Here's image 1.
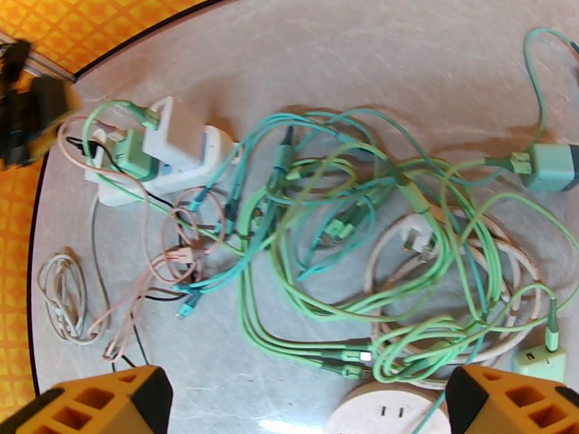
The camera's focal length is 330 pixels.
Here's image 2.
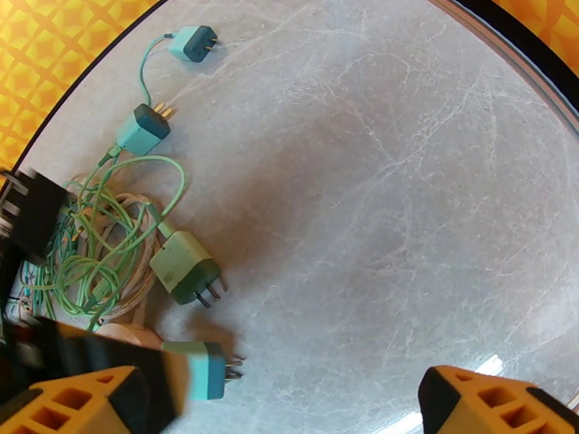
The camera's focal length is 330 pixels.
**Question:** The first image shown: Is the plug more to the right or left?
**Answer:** right

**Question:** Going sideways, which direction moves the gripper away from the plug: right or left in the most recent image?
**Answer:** right

